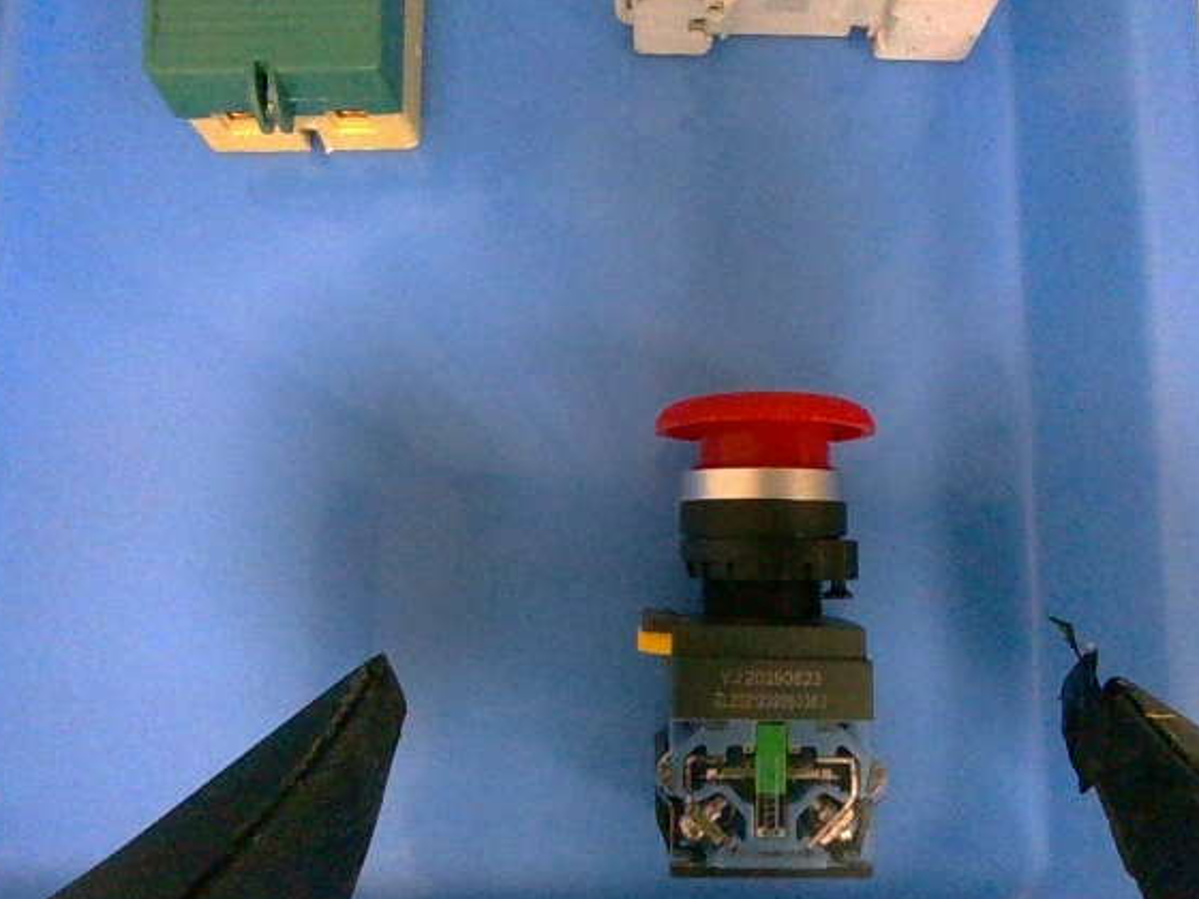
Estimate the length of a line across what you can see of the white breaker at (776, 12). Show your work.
Physical span ~ 7.6 cm
Edges: (615, 12), (992, 12)
Span in pixels = 992 - 615 = 377 px
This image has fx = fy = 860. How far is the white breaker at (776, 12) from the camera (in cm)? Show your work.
Distance = focal length * physical span / span in pixels = 860 * 7.6 / 377 = 17.3 cm
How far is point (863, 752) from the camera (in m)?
0.133
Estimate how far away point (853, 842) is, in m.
0.131
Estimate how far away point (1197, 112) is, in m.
0.154
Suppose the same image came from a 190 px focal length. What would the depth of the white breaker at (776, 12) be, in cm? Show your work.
Distance = focal length * physical span / span in pixels = 190 * 7.6 / 377 = 3.8 cm
